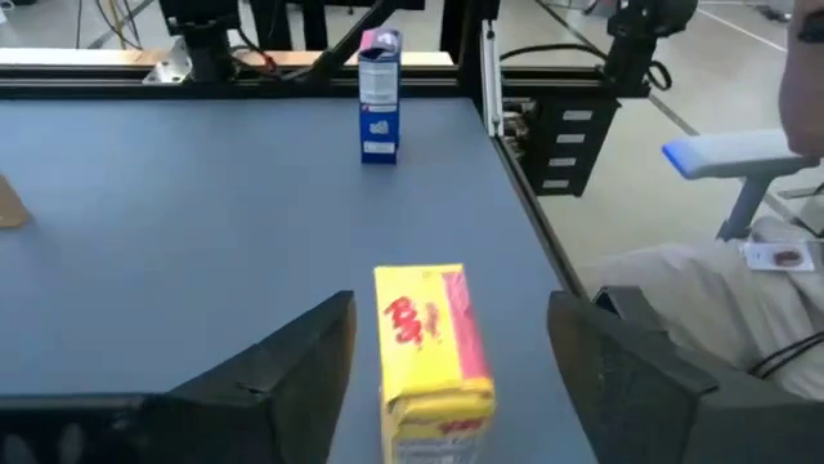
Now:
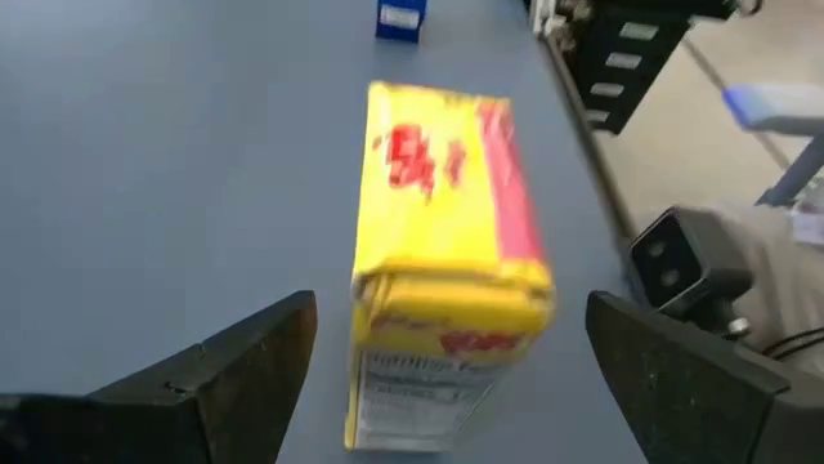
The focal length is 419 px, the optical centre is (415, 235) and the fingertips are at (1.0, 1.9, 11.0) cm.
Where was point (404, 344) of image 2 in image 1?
[418, 433]
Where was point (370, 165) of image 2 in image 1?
[383, 326]
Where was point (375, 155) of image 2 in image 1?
[385, 319]
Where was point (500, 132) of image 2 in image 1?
[457, 287]
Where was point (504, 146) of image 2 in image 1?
[460, 298]
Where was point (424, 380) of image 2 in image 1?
[434, 452]
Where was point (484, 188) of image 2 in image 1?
[450, 334]
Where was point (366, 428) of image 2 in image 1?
out of view
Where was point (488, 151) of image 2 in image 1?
[451, 306]
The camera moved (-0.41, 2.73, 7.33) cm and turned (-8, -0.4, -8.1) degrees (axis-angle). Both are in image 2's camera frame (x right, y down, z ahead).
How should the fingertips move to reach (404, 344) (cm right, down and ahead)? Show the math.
In image 1: (418, 433)
Lens distortion: small, but the shift is too small to rely on once the turn is undone
Depth ≈ 8.8 cm
Right of the camera = (x - centre x) × depth / focal length = (404 - 415) × 8.8 / 419 = -0.2 cm
Down from the camera = (y - centre y) × depth / focal length = (344 - 235) × 8.8 / 419 = 2.3 cm
Offset = (right, down, depth) - fingertips = (-0.2, 2.3, 8.8) - (1.0, 1.9, 11.0) = (-1.2, 0.4, -2.2) cm
Would the fingertips close on that exact spot? yes
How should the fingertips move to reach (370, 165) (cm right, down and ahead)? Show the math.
In image 1: (383, 326)
Lens distortion: small
Corrected for the turn = (383, 326) rotated by (8, 0.4, 8.1) degrees = (378, 261)
Disparity in y = 261 - 165 = 96 px
Pixels from centre = 261 - 235 = 26 px
Depth = (focal length × move down - pixels from centre × move ahead) / disparity = (419 × 2.73 - 26 × 7.33) / 96 = (1143.87 - 190.58) / 96 = 953.29 / 96 = 9.9 cm
Right of the camera = (x - centre x) × depth / focal length = (370 - 415) × 9.9 / 419 = -1.1 cm
Down from the camera = (y - centre y) × depth / focal length = (165 - 235) × 9.9 / 419 = -1.7 cm
Offset = (right, down, depth) - fingertips = (-1.1, -1.7, 9.9) - (1.0, 1.9, 11.0) = (-2.1, -3.6, -1.1) cm
Would the fingertips close on that exact spot? no
